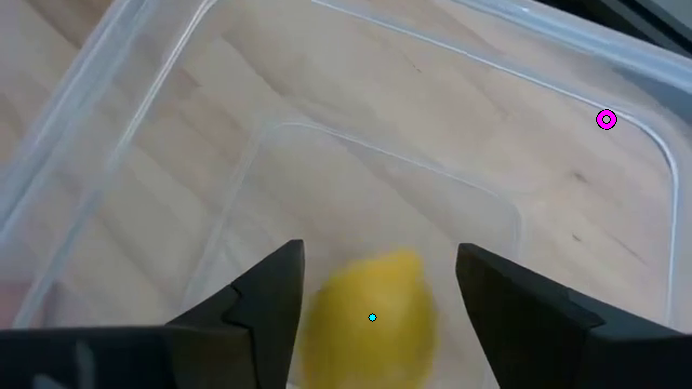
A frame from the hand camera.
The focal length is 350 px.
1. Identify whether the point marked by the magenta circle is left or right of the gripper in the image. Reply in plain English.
In the photo, the point marked by the magenta circle is found to the right of the gripper.
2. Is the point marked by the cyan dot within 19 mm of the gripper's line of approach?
No
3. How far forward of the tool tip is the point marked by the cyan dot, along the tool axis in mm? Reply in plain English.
The along-axis distance from the fingertips to the point marked by the cyan dot works out to 9 mm.
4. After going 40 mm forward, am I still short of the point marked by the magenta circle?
Yes
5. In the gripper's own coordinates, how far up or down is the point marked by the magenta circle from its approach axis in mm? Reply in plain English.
For the arm to point straight at the point marked by the magenta circle, its up/down shift in the gripper's own frame is 31 mm up.
